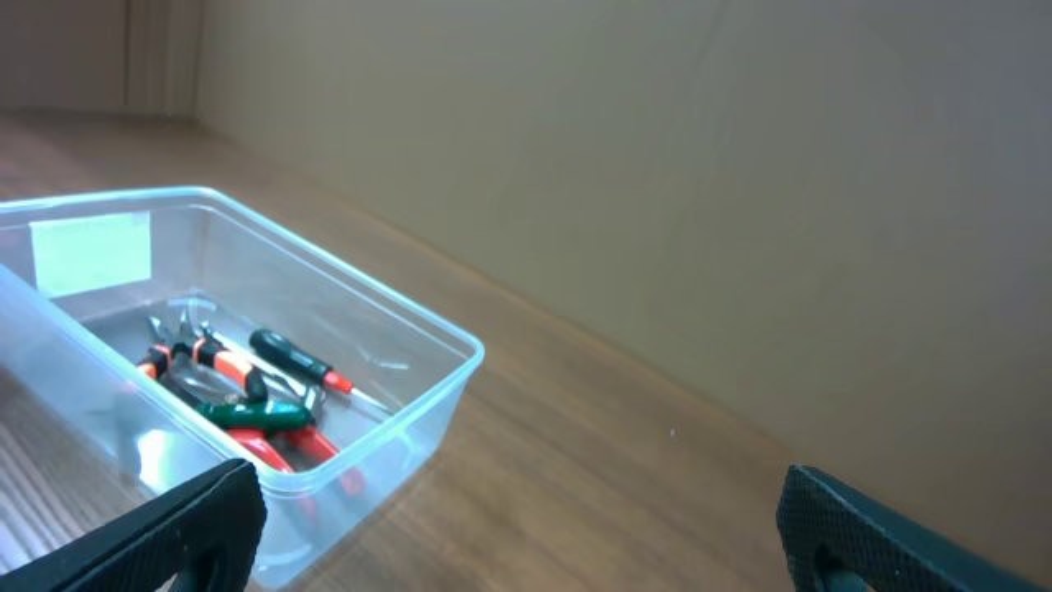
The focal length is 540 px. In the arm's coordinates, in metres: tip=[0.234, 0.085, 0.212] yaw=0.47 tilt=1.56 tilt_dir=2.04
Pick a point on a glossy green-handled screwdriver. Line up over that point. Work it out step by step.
Glossy green-handled screwdriver: at (275, 416)
Spot straight below the gripper: below the image
Gap right in the image ≈ -0.112 m
Gap up in the image ≈ 0.219 m
Image right, in the arm's axes = (cos(yaw), sin(yaw)) = (cos(0.47), sin(0.47)) = (0.892, 0.453)
Image up, in the arm's axes = (-sin(yaw), cos(yaw)) = (-0.453, 0.892)
Move = gap right · image right + gap up · image up = -0.112 · (0.892, 0.453) + 0.219 · (-0.453, 0.892) = (-0.199, 0.145) m
Goal = tip + move = (0.234, 0.085) + (-0.199, 0.145) = (0.035, 0.230) m
Distance to move = √((-0.199)² + 0.145²) = 0.246 m
Lined up before the move (within 0.02 m)? 0.246 ≥ 0.02, so no
